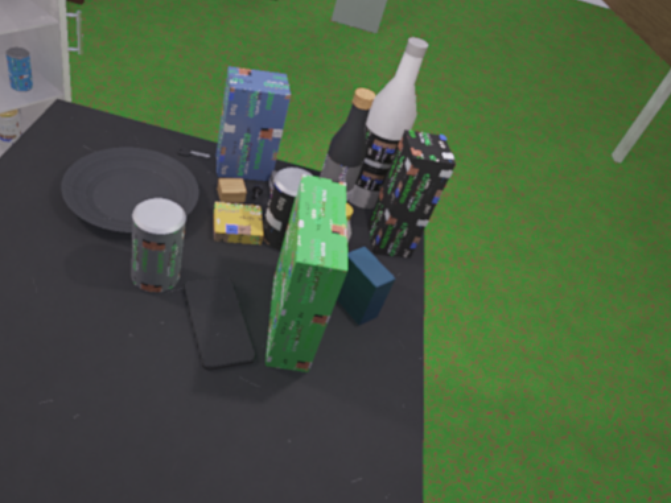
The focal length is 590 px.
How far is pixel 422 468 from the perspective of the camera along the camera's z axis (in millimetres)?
731

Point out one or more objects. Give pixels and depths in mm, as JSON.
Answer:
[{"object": "box", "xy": [238, 223], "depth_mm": 922}, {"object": "block", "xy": [231, 190], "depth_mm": 973}, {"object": "plate", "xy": [126, 184], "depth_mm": 947}]

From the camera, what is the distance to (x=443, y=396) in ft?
5.634

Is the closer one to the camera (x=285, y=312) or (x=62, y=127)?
(x=285, y=312)

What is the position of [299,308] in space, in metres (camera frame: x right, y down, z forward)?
(-0.043, 0.067, 0.695)

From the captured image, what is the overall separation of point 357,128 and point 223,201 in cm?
25.4

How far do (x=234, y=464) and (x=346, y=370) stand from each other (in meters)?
0.202

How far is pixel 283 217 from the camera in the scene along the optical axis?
2.891 feet

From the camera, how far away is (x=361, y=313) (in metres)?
0.852

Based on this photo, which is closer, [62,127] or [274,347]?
[274,347]

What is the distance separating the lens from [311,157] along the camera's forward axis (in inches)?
94.09

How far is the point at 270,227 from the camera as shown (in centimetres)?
90.8

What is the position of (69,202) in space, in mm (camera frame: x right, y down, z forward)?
(-395, -72, 860)

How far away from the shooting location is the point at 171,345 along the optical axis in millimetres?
761

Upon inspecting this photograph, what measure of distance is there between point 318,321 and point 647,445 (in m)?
1.502

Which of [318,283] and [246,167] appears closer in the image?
[318,283]

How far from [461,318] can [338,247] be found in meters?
1.367

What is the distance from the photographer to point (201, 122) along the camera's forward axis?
237.7 cm
